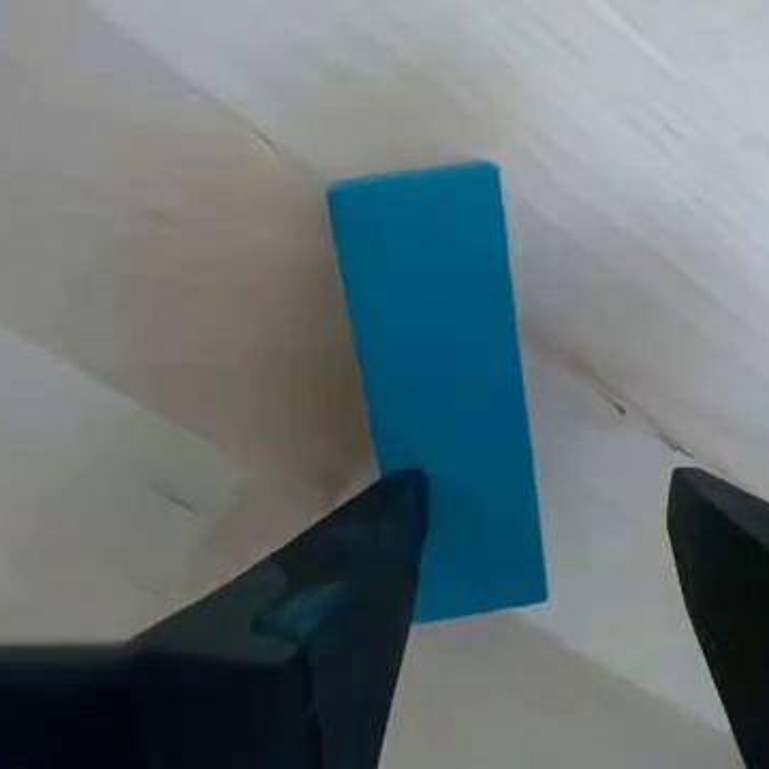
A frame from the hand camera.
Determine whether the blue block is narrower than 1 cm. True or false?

False.

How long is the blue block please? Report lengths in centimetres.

~6.6 cm.

